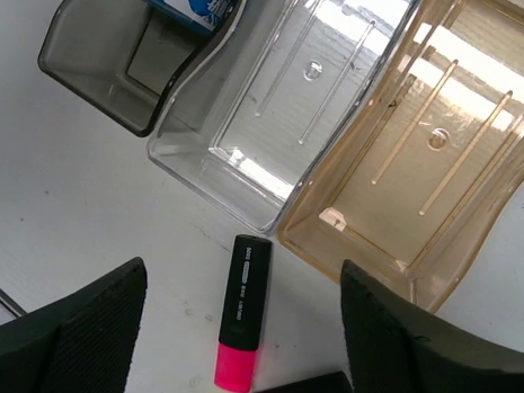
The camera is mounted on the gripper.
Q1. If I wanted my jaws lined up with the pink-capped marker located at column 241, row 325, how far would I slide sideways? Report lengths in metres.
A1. 0.006 to the left

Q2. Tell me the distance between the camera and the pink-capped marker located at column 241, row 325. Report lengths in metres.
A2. 0.284

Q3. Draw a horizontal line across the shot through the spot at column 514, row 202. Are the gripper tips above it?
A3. no

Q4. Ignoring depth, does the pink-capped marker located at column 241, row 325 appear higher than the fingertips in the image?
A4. no

